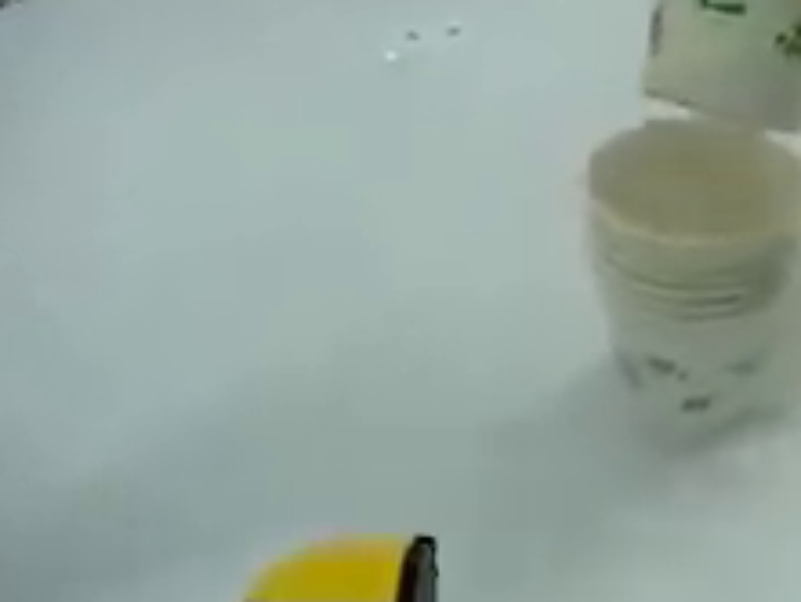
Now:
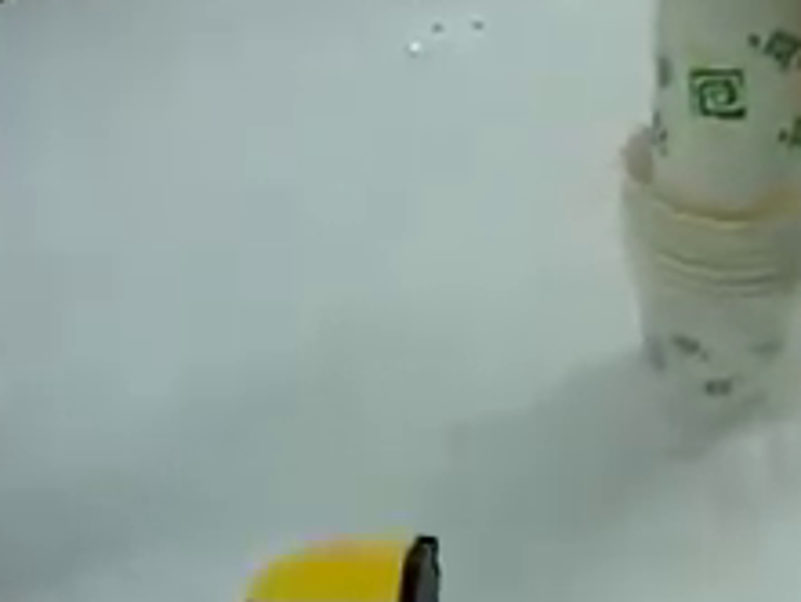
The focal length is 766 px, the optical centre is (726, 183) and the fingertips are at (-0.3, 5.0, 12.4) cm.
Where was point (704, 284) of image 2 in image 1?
[675, 307]
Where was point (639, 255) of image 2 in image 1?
[609, 281]
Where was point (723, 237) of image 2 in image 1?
[691, 256]
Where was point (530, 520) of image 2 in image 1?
[526, 524]
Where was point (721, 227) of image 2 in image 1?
[689, 244]
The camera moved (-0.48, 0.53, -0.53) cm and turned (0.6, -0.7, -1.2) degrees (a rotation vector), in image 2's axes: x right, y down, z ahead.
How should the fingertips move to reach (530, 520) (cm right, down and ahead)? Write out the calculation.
In image 1: (526, 524)
Lens distortion: too large to triangulate
Estimated depth ~ 26.4 cm
Right of the camera ~ -7.4 cm
Down from the camera ~ 12.8 cm
From the fingertips = (right, down, depth) - fingertips = (-7.4, 12.8, 26.4) - (-0.3, 5.0, 12.4) = (-7.1, 7.8, 14.0) cm
Would closing now pinch that exact spot? no
